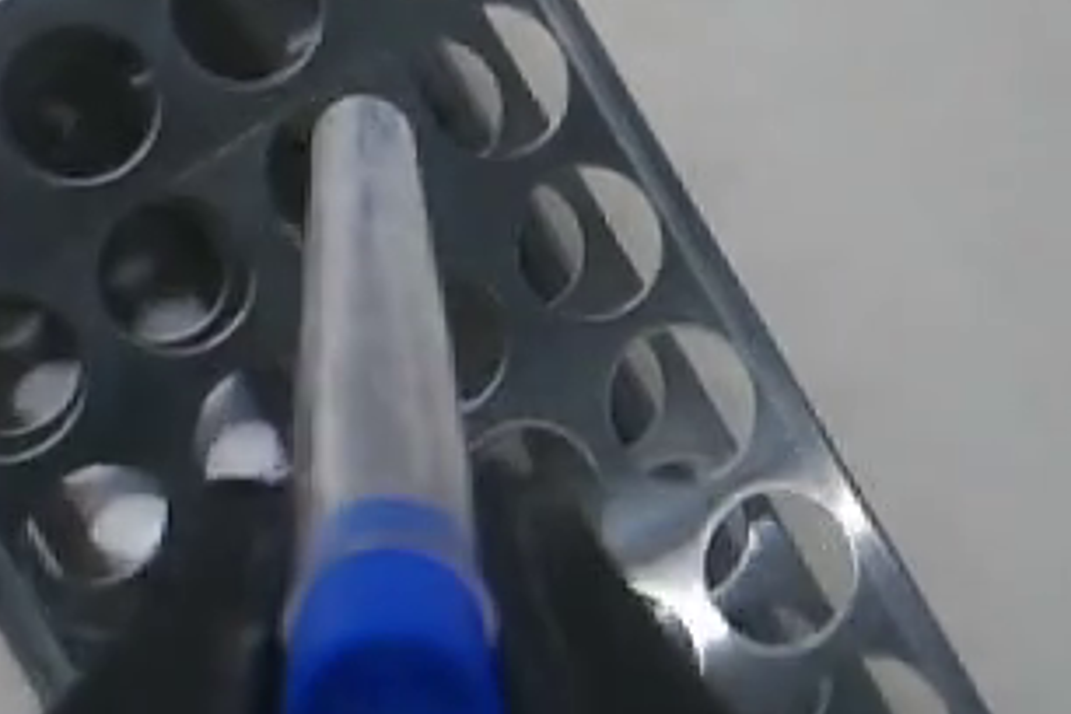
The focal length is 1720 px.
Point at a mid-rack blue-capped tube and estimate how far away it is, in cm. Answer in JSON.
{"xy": [393, 684], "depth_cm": 9.3}
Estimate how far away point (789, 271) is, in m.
0.334
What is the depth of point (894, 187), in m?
0.340
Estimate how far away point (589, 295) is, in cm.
23.7
